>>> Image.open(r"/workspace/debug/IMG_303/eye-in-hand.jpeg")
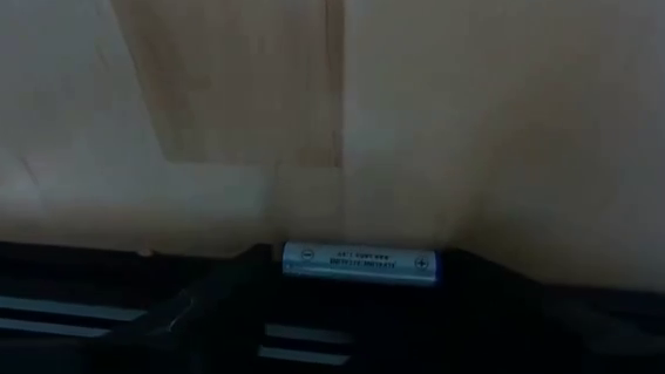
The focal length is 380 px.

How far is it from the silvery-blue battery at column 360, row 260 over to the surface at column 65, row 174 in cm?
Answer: around 7.8 centimetres
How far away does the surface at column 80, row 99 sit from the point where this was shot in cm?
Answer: around 8.1 centimetres
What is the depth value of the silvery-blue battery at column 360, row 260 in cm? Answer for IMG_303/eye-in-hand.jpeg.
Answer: around 9.3 centimetres
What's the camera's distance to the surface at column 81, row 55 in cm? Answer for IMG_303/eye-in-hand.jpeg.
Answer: around 7.4 centimetres
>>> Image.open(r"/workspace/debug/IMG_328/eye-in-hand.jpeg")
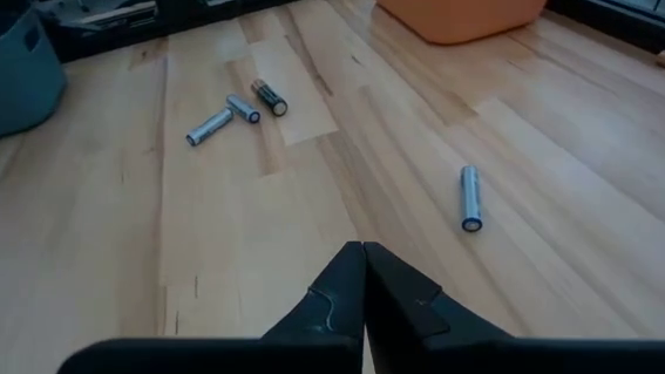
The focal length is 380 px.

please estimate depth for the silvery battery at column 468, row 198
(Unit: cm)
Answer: around 20.9 centimetres
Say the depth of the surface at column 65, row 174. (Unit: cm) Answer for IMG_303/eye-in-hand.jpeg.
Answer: around 9.5 centimetres
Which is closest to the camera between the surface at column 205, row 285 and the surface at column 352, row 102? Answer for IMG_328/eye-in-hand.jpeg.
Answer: the surface at column 205, row 285
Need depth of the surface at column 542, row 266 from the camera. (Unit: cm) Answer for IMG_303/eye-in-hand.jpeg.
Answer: around 9.7 centimetres
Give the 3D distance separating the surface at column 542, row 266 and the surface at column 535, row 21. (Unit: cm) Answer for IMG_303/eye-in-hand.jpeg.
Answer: around 6.1 centimetres
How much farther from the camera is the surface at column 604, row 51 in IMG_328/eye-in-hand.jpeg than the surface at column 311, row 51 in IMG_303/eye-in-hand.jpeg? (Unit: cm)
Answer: 24.4 centimetres
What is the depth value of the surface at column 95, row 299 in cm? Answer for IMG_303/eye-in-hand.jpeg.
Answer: around 10.4 centimetres
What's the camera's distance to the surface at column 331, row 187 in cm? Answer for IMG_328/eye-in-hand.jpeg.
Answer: around 24.2 centimetres
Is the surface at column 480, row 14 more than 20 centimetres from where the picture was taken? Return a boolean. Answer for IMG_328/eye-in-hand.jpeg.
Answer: true
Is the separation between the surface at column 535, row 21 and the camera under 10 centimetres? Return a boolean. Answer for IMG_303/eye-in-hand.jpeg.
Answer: true
